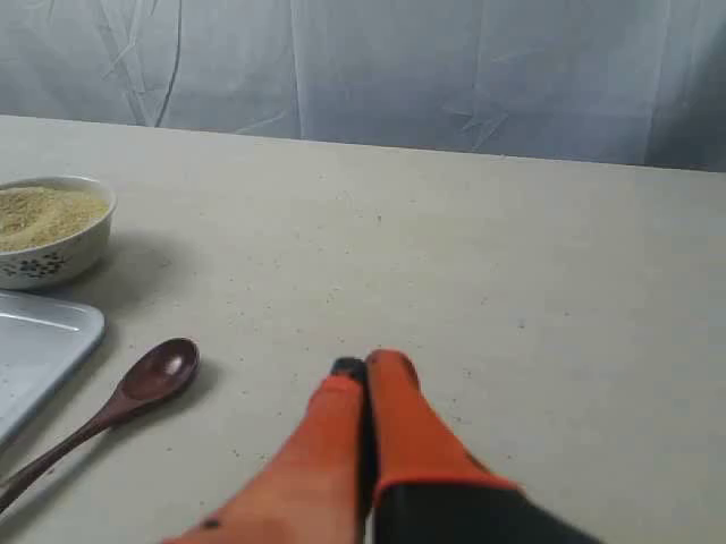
The depth gap between pixel (355, 441) and the farther pixel (268, 264) is 15.0 in.
The range from the camera to pixel (558, 254) is 19.3 in.
The camera sees pixel (520, 249) at a depth of 19.5 in.
In this image, the depth of pixel (254, 198) is roughly 22.2 in.
Looking at pixel (583, 141) and pixel (355, 187), the camera sits closer to pixel (355, 187).
Pixel (268, 264) and pixel (583, 141) are 19.7 in apart.
